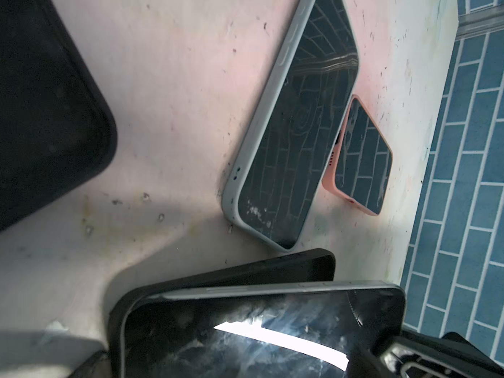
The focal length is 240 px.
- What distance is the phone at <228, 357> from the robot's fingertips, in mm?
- 6mm.
